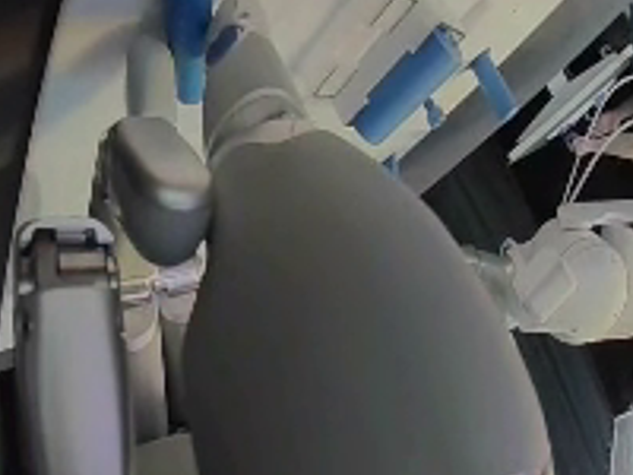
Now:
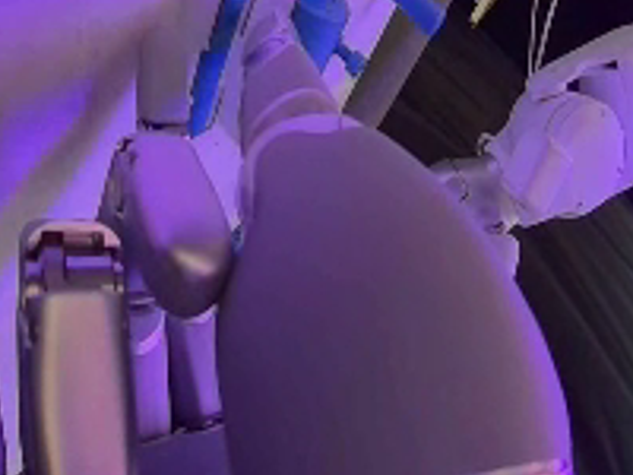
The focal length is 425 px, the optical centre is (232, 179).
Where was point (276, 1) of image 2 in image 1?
[422, 20]
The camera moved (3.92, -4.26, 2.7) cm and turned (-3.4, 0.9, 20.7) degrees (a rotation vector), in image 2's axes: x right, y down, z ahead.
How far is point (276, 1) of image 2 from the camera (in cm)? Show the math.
Match in image 1: (422, 20)
Lens distortion: too large to triangulate
Estimated depth ≈ 14.2 cm
